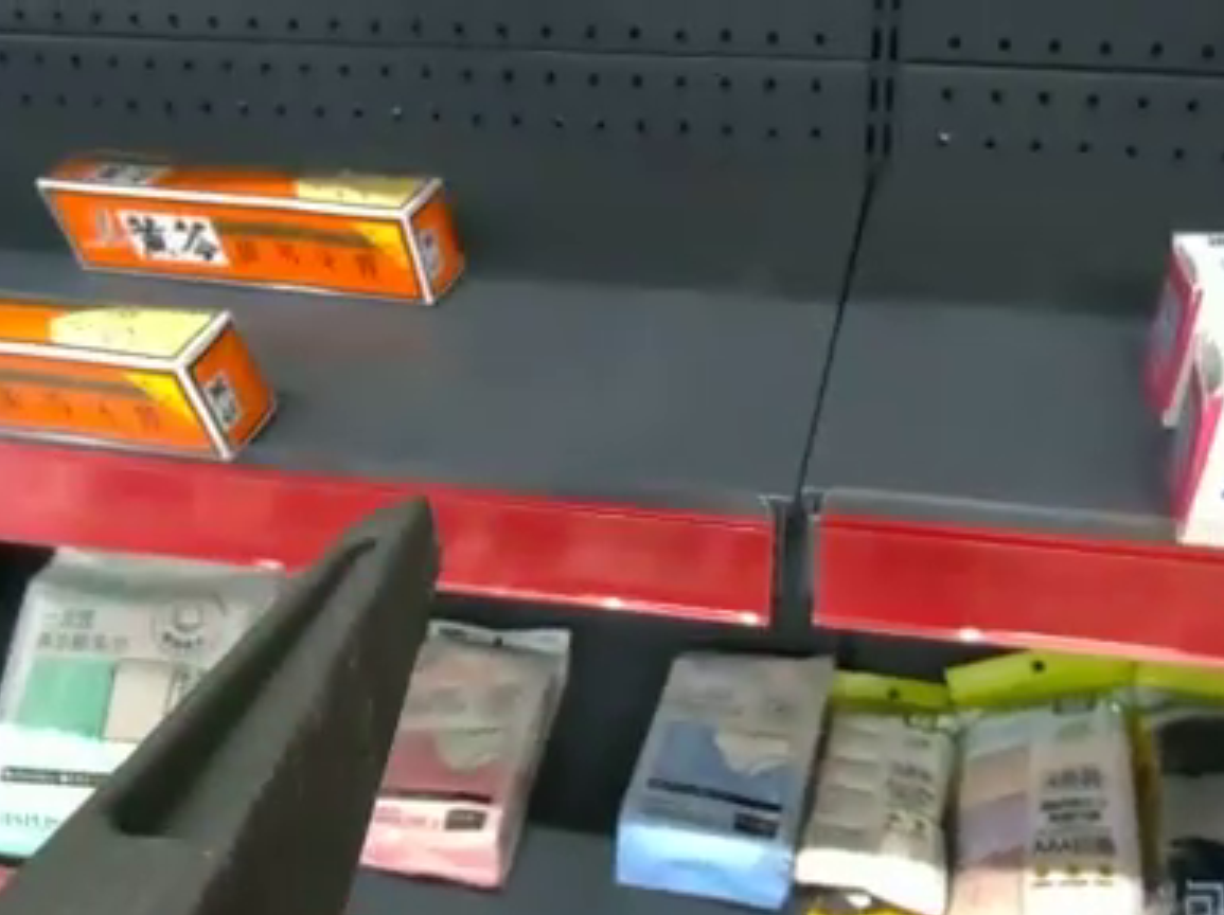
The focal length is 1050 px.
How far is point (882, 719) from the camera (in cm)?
77.4
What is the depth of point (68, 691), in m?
0.74
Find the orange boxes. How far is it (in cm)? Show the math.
Pixel: (11, 360)
Opposite edges: (2, 424), (17, 301)
Span in the image = √((17 − 2)² + (424 − 301)²) = 124 px
True span ≈ 4.9 cm
Distance = focal length × true span / span in the image = 1050 × 4.9 / 124 = 41.5 cm
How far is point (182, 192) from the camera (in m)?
0.47
